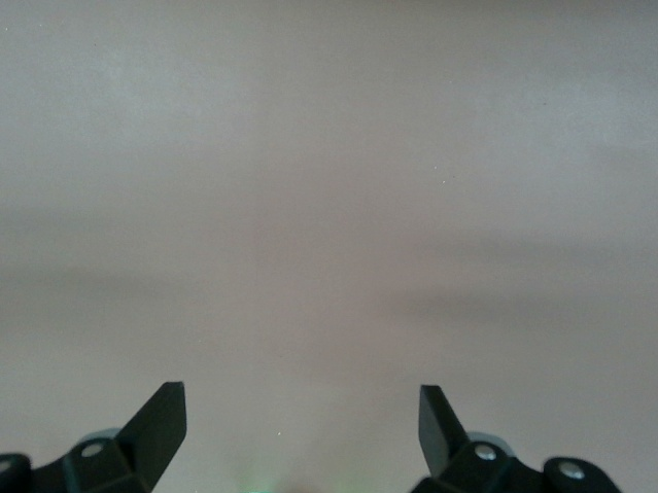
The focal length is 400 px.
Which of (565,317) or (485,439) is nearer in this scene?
(565,317)

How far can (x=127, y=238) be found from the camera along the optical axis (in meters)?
0.588

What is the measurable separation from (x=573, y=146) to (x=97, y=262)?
2.318ft

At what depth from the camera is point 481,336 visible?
2.004 ft

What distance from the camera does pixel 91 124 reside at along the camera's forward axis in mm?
551

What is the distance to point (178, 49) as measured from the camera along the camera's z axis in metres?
0.527

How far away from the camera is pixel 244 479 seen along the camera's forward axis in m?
0.684

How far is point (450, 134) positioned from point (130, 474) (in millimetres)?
535

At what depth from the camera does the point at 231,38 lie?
522 millimetres

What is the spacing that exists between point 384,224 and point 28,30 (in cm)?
54.2

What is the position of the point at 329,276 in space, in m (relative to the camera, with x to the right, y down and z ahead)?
(0.000, 0.044, 0.595)

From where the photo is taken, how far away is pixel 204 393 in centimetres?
64.6

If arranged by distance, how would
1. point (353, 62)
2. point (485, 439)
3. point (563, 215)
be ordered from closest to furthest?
point (353, 62)
point (563, 215)
point (485, 439)

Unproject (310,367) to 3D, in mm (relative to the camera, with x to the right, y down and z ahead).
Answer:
(-29, 192, 630)

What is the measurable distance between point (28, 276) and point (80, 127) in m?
0.246

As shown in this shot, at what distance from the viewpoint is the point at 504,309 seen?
1.966 ft

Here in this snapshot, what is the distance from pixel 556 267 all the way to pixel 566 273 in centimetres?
1.9

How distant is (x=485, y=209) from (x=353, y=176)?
0.194 metres

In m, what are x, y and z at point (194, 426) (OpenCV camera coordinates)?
(-0.225, 0.301, 0.661)

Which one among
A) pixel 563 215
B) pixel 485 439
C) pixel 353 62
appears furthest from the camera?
pixel 485 439

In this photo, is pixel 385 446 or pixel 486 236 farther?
pixel 385 446

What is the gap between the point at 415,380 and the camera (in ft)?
2.071

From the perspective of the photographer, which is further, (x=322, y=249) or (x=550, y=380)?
(x=550, y=380)
